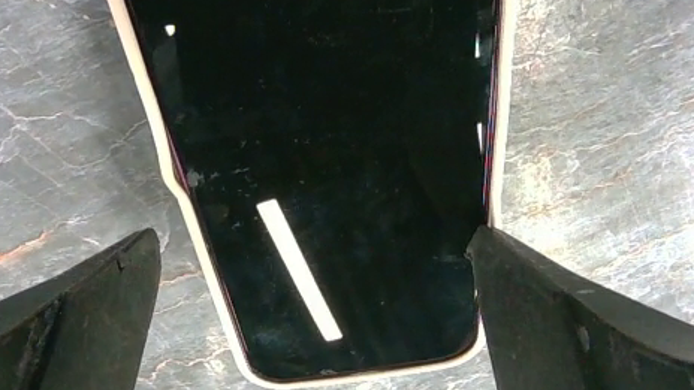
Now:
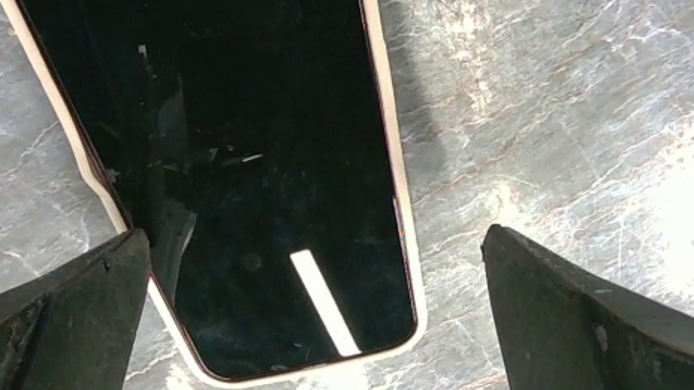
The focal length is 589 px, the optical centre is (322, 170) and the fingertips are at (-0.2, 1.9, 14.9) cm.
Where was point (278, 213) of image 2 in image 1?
[360, 227]
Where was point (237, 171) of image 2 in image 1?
[328, 182]
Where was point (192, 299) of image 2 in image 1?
[254, 303]
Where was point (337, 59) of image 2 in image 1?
[458, 76]
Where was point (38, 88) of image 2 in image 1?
[132, 83]
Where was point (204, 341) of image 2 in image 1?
[259, 343]
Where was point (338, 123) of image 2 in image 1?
[448, 142]
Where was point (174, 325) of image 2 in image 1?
[231, 324]
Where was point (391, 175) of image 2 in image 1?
[487, 195]
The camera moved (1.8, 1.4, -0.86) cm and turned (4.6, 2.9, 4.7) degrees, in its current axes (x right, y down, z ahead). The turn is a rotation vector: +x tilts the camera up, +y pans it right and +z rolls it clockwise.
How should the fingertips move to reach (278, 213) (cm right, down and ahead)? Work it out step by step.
In image 1: (360, 227)
Lens distortion: small
With the camera's turn undone = (360, 227) rotated by (-4.6, -2.9, -4.7) degrees = (337, 273)
Parallax in y = 273 − 213 = 60 px
Pixels from centre = 273 − 170 = 103 px
Depth = (focal length × move down − pixels from centre × move ahead) / parallax = (589 × 1.4 − 103 × (-0.86)) / 60 = (824.6 − (-88.58)) / 60 = 913.18 / 60 = 15.2 cm
Right of the camera = (x − centre x) × depth / focal length = (278 − 322) × 15.2 / 589 = -1.1 cm
Down from the camera = (y − centre y) × depth / focal length = (213 − 170) × 15.2 / 589 = 1.1 cm
From the fingertips = (right, down, depth) − fingertips = (-1.1, 1.1, 15.2) − (-0.2, 1.9, 14.9) = (-0.9, -0.8, 0.3) cm
If I closed now, would that point be between the fingertips? maybe
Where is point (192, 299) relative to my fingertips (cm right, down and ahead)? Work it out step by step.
In image 1: (254, 303)
Lens distortion: small
With the camera's turn undone = (254, 303) rotated by (-4.6, -2.9, -4.7) degrees = (235, 361)
Parallax in y = 361 − 299 = 62 px
Pixels from centre = 361 − 170 = 191 px
Depth = (focal length × move down − pixels from centre × move ahead) / parallax = (589 × 1.4 − 191 × (-0.86)) / 62 = (824.6 − (-164.26)) / 62 = 988.86 / 62 = 15.9 cm
Right of the camera = (x − centre x) × depth / focal length = (192 − 322) × 15.9 / 589 = -3.5 cm
Down from the camera = (y − centre y) × depth / focal length = (299 − 170) × 15.9 / 589 = 3.5 cm
From the fingertips = (right, down, depth) − fingertips = (-3.5, 3.5, 15.9) − (-0.2, 1.9, 14.9) = (-3.3, 1.6, 1.0) cm
If I closed now, would that point be between the fingertips? no
